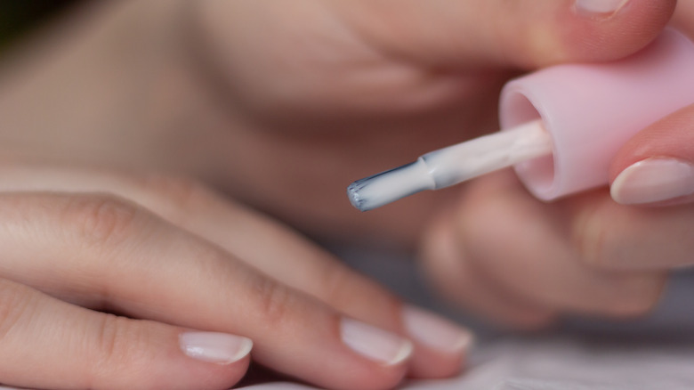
1. What is the distance between the camera and the white nail polish on brush seen at [452, 165]? Reply in plain English.
Close to 13.6 cm.
